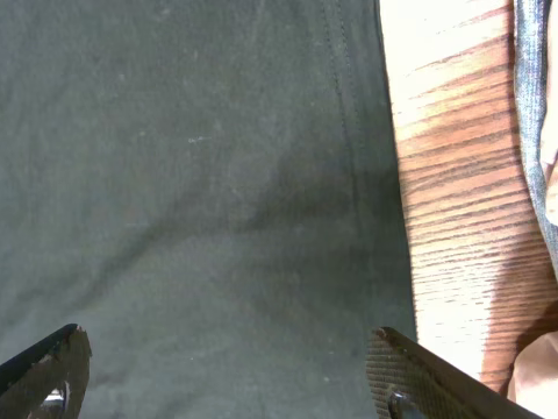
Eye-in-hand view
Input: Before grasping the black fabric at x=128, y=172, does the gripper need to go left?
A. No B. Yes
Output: B.
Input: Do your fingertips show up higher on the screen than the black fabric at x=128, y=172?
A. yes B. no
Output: B.
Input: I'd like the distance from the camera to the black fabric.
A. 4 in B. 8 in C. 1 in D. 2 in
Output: B.
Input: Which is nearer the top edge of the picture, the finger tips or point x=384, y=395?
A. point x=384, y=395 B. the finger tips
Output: B.
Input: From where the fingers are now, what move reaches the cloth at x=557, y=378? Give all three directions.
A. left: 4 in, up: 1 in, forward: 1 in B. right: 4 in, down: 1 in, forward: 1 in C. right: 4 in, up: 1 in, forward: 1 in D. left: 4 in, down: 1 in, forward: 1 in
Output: B.
